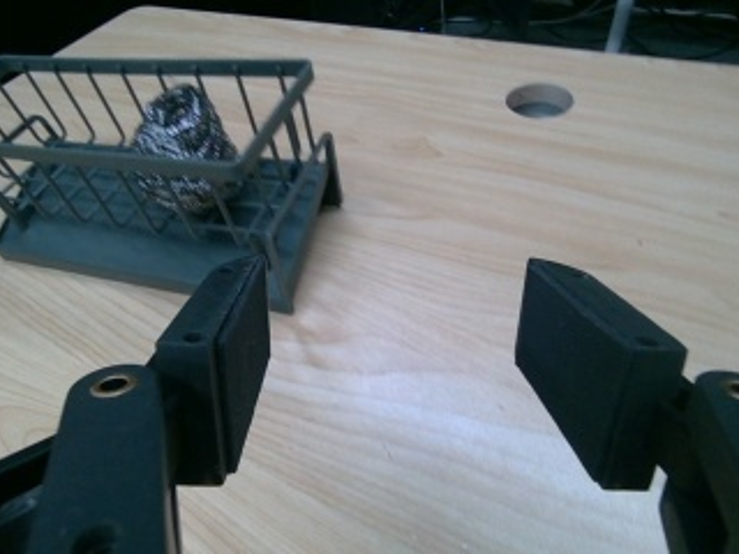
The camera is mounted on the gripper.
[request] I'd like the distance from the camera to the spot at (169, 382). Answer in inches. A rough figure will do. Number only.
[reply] 3
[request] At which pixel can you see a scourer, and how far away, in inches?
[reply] (183, 144), 10 inches
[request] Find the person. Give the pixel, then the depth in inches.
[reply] Person not found
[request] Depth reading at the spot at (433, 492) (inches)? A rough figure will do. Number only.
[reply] 9
